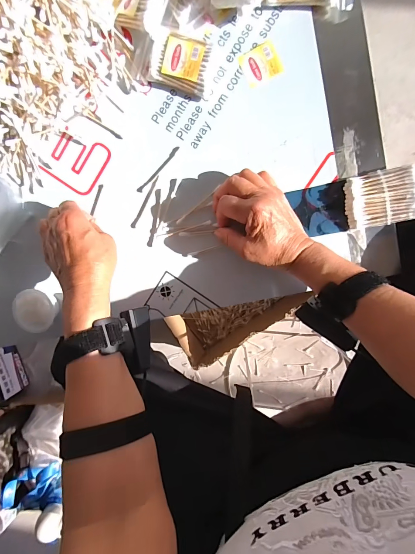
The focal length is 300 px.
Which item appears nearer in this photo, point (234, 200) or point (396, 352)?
point (396, 352)

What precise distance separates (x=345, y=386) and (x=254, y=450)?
0.450ft

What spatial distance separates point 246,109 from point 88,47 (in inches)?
7.83

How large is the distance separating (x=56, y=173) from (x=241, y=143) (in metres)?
0.240

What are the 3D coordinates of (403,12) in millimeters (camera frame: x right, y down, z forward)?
(491, -661, 750)

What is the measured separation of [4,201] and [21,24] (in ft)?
0.629

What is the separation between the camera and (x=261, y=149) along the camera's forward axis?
1.211 feet

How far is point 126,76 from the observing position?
0.362 metres

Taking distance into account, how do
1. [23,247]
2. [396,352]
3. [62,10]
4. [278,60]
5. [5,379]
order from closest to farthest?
[396,352] → [62,10] → [278,60] → [23,247] → [5,379]

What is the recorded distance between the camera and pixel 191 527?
0.279 metres

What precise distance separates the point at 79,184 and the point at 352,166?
1.112 ft

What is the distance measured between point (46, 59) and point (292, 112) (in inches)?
11.23

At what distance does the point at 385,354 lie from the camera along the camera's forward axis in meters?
0.283

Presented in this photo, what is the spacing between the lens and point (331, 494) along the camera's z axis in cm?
20.2

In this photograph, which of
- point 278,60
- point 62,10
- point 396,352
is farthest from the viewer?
point 278,60

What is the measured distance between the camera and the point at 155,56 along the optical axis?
1.140 feet

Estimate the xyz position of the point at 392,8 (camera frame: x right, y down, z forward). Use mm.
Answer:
(466, -677, 756)

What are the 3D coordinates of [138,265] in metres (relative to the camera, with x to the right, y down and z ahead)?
(-0.090, -0.015, 0.392)

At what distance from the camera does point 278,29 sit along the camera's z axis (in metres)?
0.351

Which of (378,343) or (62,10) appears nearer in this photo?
(378,343)

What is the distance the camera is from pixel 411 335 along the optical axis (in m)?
0.254

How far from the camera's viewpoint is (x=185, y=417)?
39.1 centimetres

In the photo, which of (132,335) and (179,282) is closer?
(132,335)
